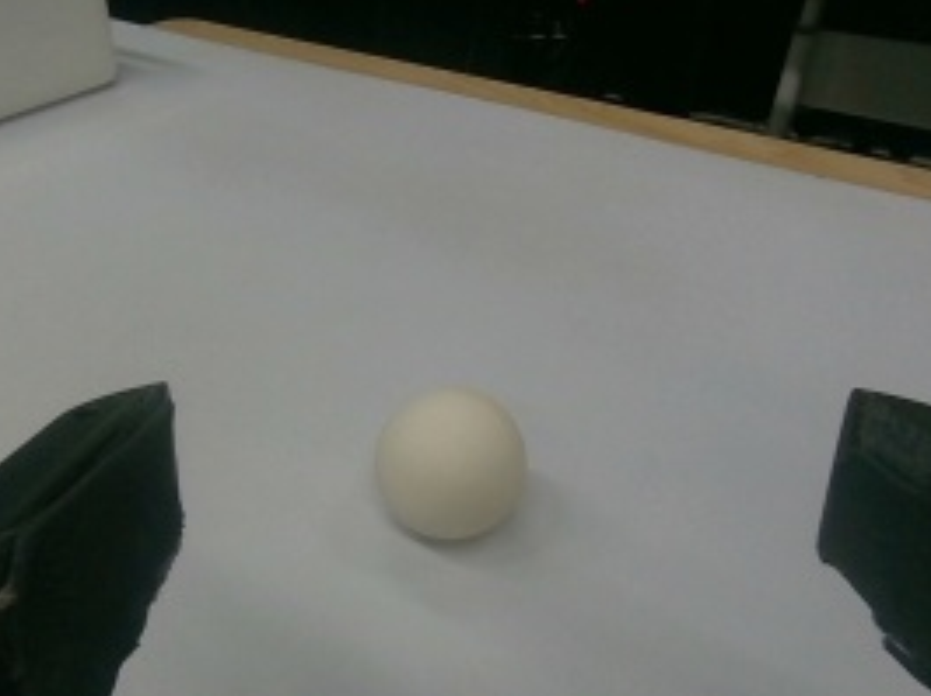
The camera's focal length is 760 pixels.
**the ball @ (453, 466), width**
3.8cm

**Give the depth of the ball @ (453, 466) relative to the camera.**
18.3cm

